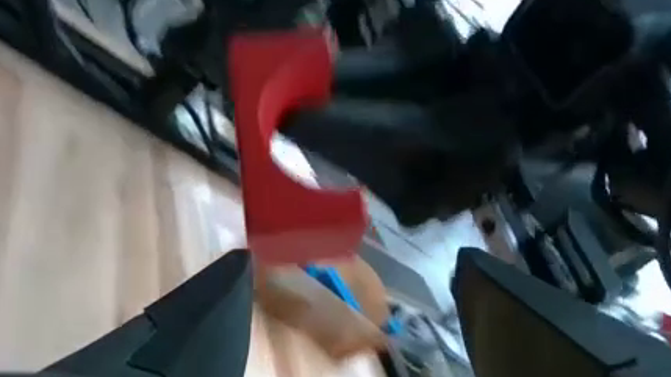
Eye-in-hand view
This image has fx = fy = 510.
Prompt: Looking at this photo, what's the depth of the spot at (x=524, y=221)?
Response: It's roughly 20.2 cm from the lens.

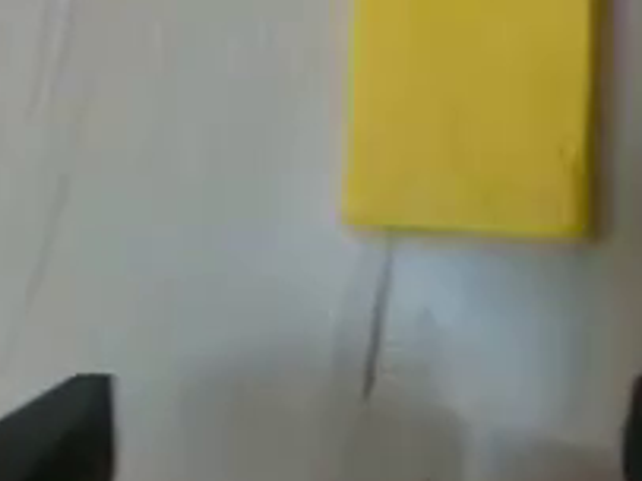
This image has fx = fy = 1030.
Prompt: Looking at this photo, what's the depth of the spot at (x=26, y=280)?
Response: It's roughly 13.1 cm from the lens.

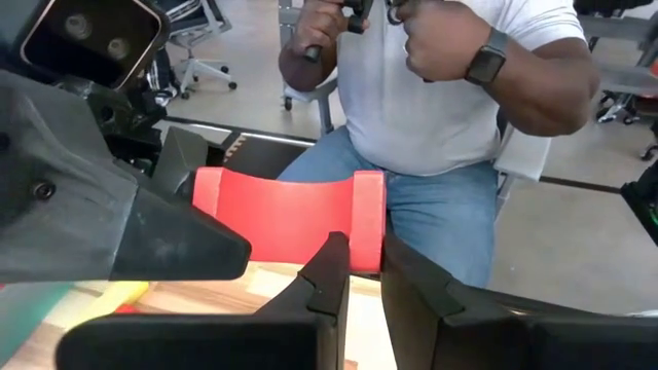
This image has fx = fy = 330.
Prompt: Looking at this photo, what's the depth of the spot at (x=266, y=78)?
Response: It's roughly 293.9 cm from the lens.

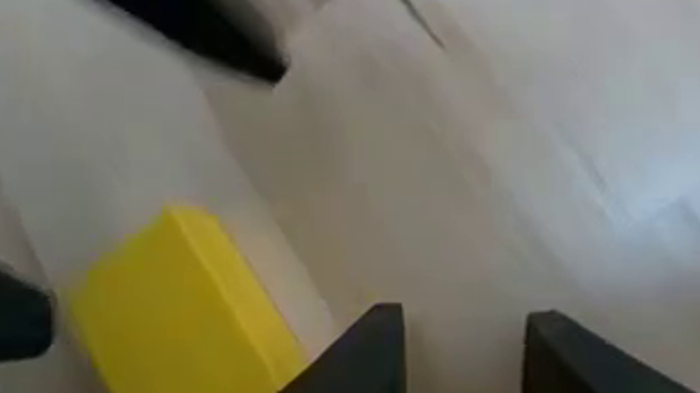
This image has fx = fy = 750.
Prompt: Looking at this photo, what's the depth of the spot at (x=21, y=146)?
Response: It's roughly 14.3 cm from the lens.

